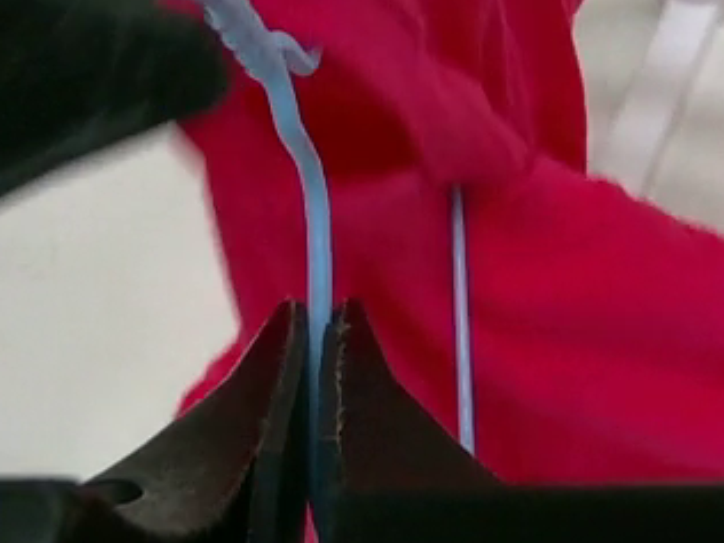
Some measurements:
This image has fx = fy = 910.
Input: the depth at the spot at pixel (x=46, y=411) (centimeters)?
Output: 67 cm
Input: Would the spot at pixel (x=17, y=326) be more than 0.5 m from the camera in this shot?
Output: yes
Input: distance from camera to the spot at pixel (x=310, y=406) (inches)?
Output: 4 in
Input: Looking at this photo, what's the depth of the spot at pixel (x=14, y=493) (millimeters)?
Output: 34 mm
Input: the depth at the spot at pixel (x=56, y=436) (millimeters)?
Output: 658 mm
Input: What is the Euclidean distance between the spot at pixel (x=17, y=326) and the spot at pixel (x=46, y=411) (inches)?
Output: 3 in
